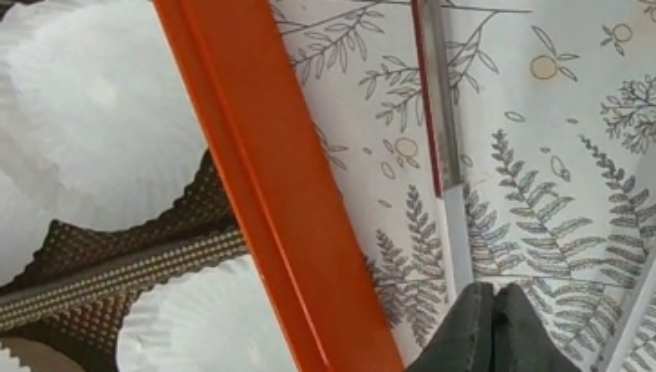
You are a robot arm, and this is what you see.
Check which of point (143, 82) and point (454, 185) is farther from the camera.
point (143, 82)
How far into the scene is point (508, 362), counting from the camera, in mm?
about 98 millimeters
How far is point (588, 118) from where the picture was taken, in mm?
about 247 millimeters
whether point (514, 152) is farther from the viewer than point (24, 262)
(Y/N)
N
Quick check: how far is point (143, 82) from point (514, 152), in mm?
about 142 millimeters
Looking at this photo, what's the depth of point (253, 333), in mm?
about 311 millimeters
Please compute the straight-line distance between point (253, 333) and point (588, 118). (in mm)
about 151 millimeters
